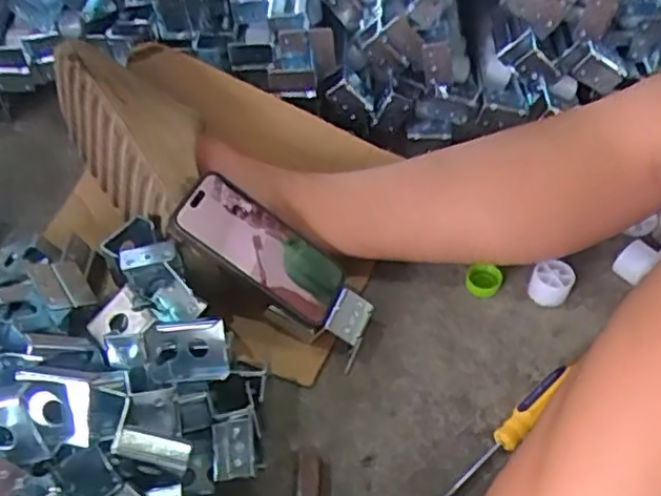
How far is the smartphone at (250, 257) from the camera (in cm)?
55.2
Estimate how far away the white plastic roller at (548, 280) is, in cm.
58.9
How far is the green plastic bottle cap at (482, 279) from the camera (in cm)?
59.4
